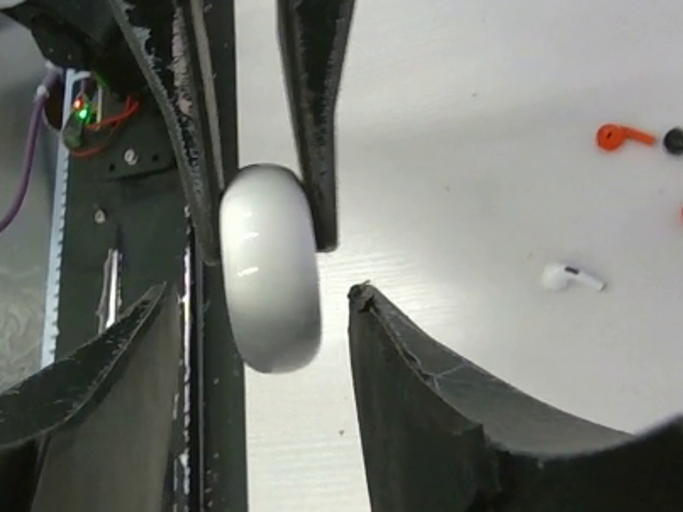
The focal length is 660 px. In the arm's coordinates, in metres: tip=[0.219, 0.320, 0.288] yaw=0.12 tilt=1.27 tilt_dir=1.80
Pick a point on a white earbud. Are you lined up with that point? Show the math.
White earbud: at (556, 275)
Spot straight below the gripper: (264, 297)
Error right in the image ≈ 0.079 m
Error up in the image ≈ 0.069 m
Image right, in the arm's axes = (cos(yaw), sin(yaw)) = (cos(0.12), sin(0.12)) = (0.993, 0.120)
Image up, in the arm's axes = (-sin(yaw), cos(yaw)) = (-0.120, 0.993)
Move = error right · image right + error up · image up = 0.079 · (0.993, 0.120) + 0.069 · (-0.120, 0.993) = (0.070, 0.078) m
Target = tip + move = (0.219, 0.320) + (0.070, 0.078) = (0.289, 0.398) m
Distance to move = √(0.070² + 0.078²) = 0.105 m
Lined up (within 0.02 m)? 0.105 ≥ 0.02, so no
